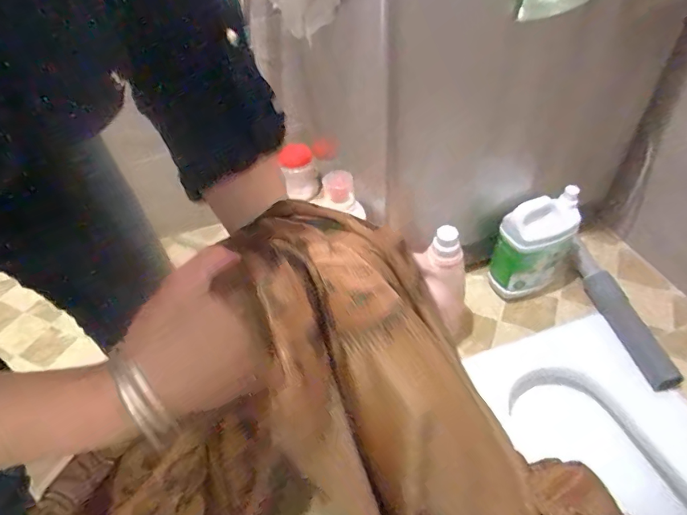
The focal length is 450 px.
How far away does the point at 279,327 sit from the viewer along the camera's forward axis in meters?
0.22

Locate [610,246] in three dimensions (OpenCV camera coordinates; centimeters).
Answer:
(61.7, -2.6, 103.0)

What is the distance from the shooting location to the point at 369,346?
0.24m

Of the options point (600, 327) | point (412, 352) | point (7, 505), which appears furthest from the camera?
point (600, 327)

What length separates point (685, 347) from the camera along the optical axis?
33.99 inches

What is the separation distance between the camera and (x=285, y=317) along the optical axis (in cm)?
22.1

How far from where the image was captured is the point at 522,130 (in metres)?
0.90

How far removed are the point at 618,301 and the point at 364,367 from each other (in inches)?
32.88

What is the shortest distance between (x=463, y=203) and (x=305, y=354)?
34.30 inches

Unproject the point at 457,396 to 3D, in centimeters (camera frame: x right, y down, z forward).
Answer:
(6.5, 8.0, 25.6)

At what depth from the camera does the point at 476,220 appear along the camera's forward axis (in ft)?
3.33

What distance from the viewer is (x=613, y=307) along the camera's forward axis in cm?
89.0

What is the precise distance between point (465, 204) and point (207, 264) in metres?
0.85

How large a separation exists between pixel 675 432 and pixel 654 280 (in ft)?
1.11

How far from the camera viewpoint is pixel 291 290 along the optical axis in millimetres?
228

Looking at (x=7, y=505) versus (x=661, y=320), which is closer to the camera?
(x=7, y=505)

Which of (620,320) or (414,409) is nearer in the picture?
(414,409)

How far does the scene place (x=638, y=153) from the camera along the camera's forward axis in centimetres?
95.6

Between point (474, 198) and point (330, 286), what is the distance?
833 mm

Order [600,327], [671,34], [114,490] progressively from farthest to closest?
[600,327]
[671,34]
[114,490]

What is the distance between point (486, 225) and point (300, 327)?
33.75 inches

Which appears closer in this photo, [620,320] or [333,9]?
[333,9]

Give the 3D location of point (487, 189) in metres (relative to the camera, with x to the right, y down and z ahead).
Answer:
(0.315, -0.148, 0.977)
